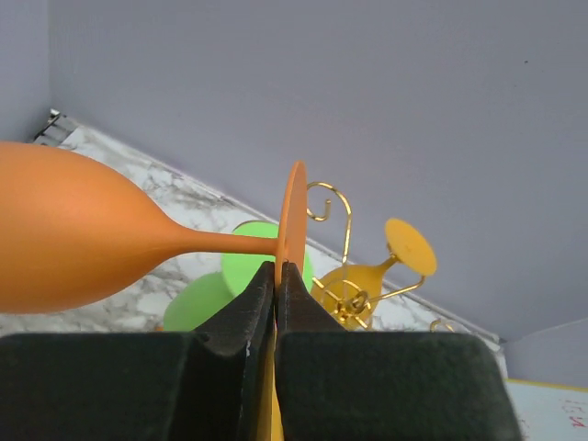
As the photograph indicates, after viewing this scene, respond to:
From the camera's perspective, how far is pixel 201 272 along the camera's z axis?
62.2 centimetres

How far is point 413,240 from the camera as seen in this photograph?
41.2 centimetres

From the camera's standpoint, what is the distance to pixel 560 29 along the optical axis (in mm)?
410

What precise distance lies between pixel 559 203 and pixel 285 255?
0.637 meters

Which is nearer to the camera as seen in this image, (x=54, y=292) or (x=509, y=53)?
(x=54, y=292)

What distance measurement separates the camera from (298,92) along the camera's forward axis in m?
0.539

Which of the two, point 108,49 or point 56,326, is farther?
point 108,49

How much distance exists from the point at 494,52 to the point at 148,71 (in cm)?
49.4

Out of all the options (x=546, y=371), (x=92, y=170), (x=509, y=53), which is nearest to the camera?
(x=92, y=170)

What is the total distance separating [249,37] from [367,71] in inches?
6.63

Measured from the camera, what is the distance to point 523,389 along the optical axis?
2.308 ft

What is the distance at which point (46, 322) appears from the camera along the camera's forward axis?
18.60 inches

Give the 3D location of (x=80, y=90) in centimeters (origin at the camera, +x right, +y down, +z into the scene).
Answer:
(-37.3, -23.1, 61.2)

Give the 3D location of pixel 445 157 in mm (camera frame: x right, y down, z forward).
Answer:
(236, -108, 572)

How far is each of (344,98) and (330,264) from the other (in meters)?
0.372

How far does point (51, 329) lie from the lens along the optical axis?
0.472 meters

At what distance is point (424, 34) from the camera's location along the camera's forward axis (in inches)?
17.37

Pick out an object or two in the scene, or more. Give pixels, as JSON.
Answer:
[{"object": "wine glass", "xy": [84, 231]}]
